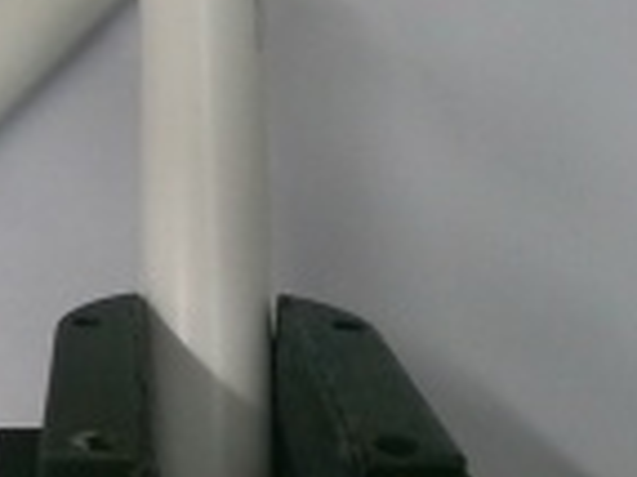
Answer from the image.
- camera range to the red marker at (202, 216): 10.1 centimeters
- depth to point (167, 448): 9.3 centimeters
- measured depth of point (24, 211): 14.2 centimeters
